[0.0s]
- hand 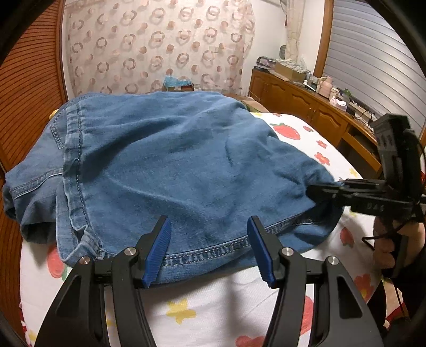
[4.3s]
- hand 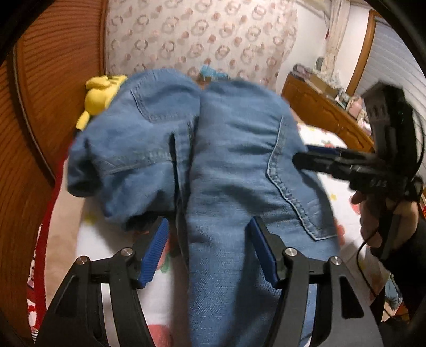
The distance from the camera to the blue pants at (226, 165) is 12.6 cm.
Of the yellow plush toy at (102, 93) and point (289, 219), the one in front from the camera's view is point (289, 219).
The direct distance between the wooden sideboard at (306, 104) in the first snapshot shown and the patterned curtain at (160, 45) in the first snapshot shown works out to 162.1 cm.
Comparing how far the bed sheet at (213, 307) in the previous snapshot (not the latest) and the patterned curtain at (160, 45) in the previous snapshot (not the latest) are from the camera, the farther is the patterned curtain.
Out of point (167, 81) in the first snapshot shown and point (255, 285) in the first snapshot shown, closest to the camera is point (255, 285) in the first snapshot shown.
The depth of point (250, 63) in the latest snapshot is 154.9 cm.
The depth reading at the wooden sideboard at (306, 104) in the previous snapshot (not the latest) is 121.4 cm.
